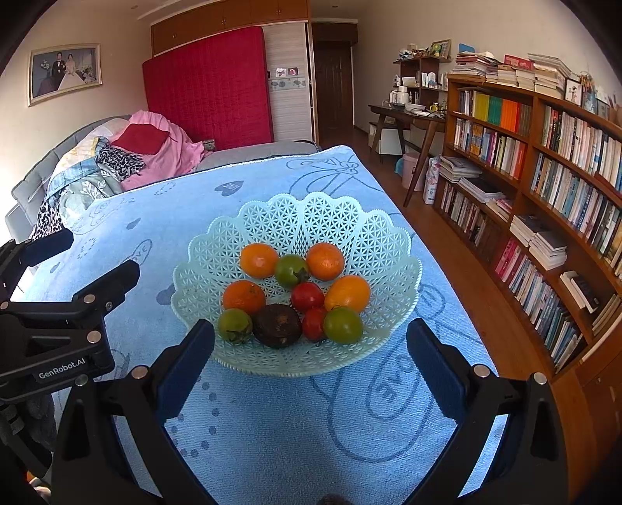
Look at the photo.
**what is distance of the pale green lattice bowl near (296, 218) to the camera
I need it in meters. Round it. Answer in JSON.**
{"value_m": 0.29}

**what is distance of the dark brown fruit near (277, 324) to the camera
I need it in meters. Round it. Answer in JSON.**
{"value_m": 0.18}

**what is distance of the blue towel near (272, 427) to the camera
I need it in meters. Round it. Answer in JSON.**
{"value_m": 0.14}

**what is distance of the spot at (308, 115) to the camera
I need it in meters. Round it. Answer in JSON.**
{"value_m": 3.08}

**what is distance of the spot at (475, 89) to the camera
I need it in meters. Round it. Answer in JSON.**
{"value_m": 1.00}

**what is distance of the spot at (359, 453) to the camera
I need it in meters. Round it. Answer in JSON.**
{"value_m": 0.12}

